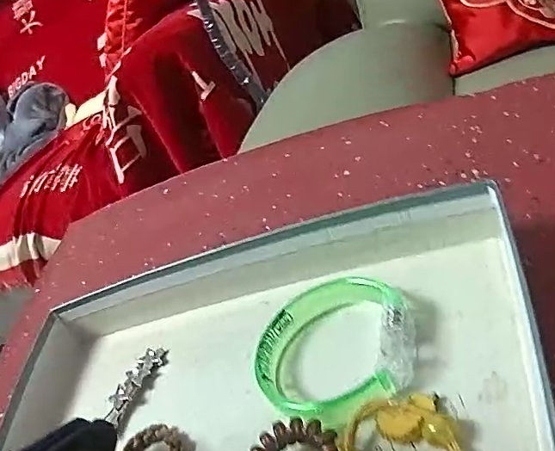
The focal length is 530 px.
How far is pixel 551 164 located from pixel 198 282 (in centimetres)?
21.4

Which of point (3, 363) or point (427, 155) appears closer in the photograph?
point (427, 155)

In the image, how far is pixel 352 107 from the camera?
0.595m

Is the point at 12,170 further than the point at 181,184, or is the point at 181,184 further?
the point at 12,170

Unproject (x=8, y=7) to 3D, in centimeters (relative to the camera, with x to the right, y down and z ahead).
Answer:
(-86.0, -71.5, 140.7)

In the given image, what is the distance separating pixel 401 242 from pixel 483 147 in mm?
105

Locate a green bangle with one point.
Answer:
(334, 352)

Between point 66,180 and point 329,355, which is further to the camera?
point 66,180

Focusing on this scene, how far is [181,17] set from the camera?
0.827m

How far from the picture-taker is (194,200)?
0.434m

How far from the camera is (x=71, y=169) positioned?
1019mm

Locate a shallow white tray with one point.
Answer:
[521,312]

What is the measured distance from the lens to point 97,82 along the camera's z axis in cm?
140.0

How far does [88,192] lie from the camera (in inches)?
37.61

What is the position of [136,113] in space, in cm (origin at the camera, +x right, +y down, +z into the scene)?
(-22.2, -18.0, 79.6)

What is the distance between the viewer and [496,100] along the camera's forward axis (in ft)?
1.166

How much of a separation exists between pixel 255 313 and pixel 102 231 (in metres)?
0.259

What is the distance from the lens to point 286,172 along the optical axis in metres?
0.399

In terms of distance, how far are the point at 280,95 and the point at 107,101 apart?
0.930 feet

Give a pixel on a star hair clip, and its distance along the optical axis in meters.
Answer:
[138, 379], 0.281 meters
